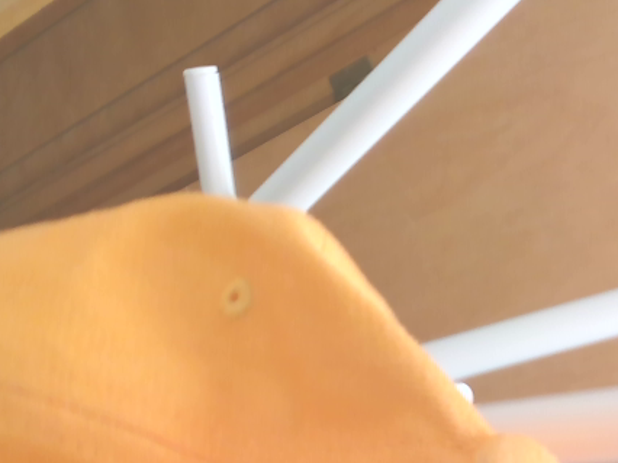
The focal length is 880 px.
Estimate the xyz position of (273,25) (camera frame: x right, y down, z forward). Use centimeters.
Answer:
(-6.0, -35.2, 151.0)

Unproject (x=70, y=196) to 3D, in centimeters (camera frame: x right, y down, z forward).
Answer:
(-45.4, -6.7, 172.4)

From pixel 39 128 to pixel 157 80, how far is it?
277 millimetres

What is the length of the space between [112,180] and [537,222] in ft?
2.613

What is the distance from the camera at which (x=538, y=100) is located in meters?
1.339

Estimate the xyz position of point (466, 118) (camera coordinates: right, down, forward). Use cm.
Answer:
(25.1, -18.1, 138.8)

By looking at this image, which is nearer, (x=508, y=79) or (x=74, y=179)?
(x=508, y=79)

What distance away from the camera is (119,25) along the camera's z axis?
1.618 m

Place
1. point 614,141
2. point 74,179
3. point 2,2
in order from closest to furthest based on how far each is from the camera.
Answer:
1. point 2,2
2. point 614,141
3. point 74,179

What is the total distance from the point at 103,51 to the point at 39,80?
0.153m

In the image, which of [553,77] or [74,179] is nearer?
[553,77]

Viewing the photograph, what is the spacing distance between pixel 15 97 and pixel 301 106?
590mm

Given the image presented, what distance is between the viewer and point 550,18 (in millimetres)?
1302

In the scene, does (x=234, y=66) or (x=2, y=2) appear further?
(x=234, y=66)

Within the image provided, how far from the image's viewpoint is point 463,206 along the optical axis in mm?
1425

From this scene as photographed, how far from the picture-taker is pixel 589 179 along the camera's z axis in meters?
1.339

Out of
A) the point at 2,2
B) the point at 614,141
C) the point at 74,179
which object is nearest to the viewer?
the point at 2,2

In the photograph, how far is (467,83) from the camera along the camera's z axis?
137.4 cm

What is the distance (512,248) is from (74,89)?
0.862 meters

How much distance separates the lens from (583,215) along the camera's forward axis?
135.5 centimetres

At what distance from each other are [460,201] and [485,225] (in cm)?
5.7

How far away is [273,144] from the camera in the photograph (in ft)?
5.042

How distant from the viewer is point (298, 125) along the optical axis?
1.515 metres
